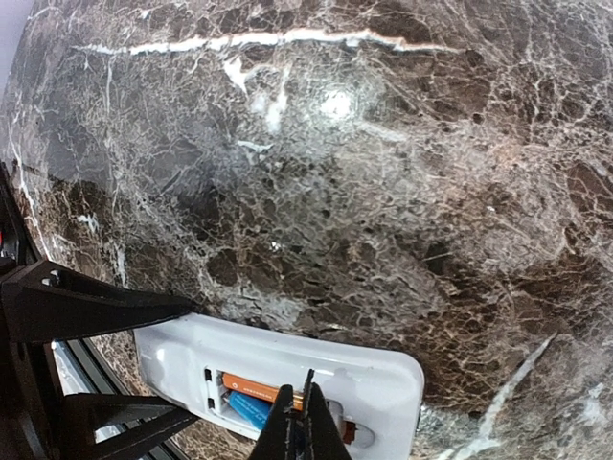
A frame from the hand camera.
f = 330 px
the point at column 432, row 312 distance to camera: 9.7 cm.
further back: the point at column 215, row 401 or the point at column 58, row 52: The point at column 58, row 52.
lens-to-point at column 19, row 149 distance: 26.4 cm.
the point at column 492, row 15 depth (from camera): 7.9 cm.
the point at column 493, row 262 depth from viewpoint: 8.8 cm.
